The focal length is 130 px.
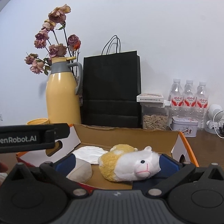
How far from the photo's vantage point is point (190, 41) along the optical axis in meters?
0.462

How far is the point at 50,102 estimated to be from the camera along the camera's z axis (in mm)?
453

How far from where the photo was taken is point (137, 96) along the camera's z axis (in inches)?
17.67

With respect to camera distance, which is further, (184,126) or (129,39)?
(129,39)

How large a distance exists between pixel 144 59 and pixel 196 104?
31.6 centimetres

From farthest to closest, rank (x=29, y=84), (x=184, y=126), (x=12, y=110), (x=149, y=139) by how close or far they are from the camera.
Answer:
(x=12, y=110), (x=29, y=84), (x=184, y=126), (x=149, y=139)

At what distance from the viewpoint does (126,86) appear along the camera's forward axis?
19.73 inches

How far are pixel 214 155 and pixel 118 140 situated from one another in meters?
0.304

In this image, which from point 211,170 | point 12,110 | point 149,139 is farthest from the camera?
point 12,110

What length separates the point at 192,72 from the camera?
49.4cm

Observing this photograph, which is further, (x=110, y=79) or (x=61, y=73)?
(x=110, y=79)

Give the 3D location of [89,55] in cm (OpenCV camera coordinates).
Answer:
(-12.3, -31.0, 64.5)

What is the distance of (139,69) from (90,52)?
0.309 meters

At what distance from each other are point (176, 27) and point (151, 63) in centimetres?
24.3

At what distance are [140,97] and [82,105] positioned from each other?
0.278m

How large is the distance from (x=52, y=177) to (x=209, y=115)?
0.627 metres

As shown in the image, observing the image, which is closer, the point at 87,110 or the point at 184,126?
the point at 184,126

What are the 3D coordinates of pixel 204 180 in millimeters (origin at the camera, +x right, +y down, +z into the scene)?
(53, 38, 51)

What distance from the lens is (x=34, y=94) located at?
0.843 metres

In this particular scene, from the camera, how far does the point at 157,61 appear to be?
0.544 meters

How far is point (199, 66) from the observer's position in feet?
1.561

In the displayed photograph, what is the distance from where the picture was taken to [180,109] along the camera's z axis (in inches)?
19.83

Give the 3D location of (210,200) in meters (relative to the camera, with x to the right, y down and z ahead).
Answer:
(0.046, 0.040, 0.035)
